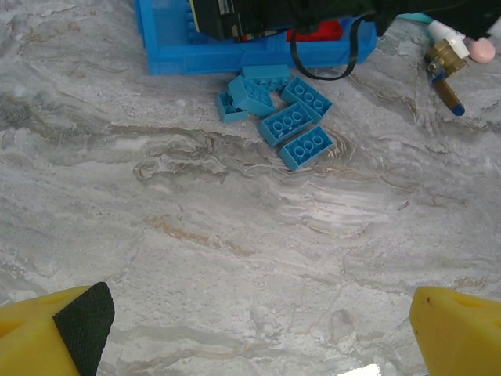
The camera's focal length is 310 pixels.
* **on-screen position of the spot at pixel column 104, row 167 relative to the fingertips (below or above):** above
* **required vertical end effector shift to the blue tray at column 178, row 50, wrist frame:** up by 0.064 meters
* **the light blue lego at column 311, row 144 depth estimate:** 0.386 meters
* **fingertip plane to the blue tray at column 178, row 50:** 0.307 meters
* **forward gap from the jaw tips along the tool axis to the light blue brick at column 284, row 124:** 0.314 meters
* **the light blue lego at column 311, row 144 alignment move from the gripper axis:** right by 0.068 meters; down by 0.045 meters
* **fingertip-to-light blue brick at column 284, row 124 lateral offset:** right by 0.033 meters
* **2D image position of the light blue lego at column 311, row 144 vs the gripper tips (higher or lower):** higher
